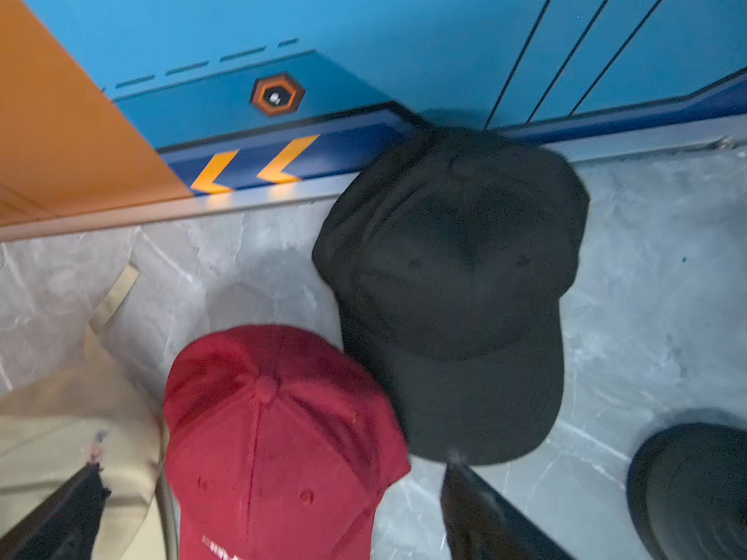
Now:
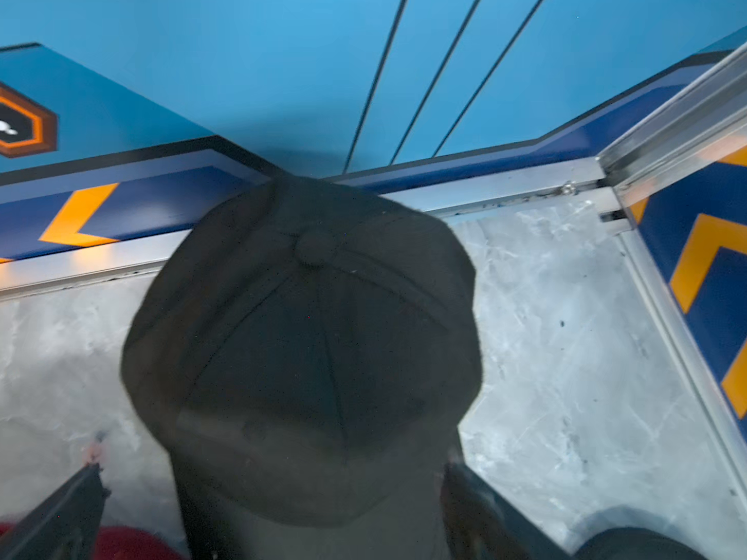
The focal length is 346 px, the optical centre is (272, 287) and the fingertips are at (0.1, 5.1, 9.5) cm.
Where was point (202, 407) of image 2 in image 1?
[384, 255]
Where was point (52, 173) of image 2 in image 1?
[286, 127]
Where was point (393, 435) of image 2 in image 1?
[504, 276]
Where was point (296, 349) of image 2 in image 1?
[445, 224]
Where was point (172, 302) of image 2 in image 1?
[359, 205]
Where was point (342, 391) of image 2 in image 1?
[474, 248]
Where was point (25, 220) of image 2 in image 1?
[257, 160]
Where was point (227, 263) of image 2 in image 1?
[403, 177]
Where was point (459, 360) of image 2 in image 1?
[561, 242]
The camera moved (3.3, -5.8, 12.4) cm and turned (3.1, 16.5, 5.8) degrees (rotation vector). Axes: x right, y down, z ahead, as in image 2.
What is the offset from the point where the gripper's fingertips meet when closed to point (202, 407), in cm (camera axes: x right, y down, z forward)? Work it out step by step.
Same point in image 1: (384, 255)
Lens distortion: small, but non-square pixels can throw off triangulation
Depth by eye ≈ 14.1 cm
Right of the camera ≈ -2.8 cm
Down from the camera ≈ 4.6 cm
Offset = (right, down, depth) − fingertips = (-2.8, 4.6, 14.1) − (0.1, 5.1, 9.5) = (-2.9, -0.5, 4.6) cm
Would closing now pinch that exact spot? no
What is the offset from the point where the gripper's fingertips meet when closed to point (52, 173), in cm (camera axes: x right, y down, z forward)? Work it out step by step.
Same point in image 1: (286, 127)
Lens distortion: small
Without the rotation = (286, 127) rotated by (-3.1, -16.5, -5.8) degrees = (170, 148)
Disparity in x = 170 − 52 = 118 px
Pixels from centre = 170 − 272 = -102 px
Depth = (focal length × move right − pixels from centre × move ahead) / disparity = (346 × 3.3 − (-102) × 12.4) / 118 = (1141.8 − (-1264.8)) / 118 = 2406.6 / 118 = 20.4 cm
Right of the camera ≈ -13.0 cm
Down from the camera ≈ -6.2 cm
Offset = (right, down, depth) − fingertips = (-13.0, -6.2, 20.4) − (0.1, 5.1, 9.5) = (-13.1, -11.3, 10.9) cm
Would closing now pinch that exact spot? no
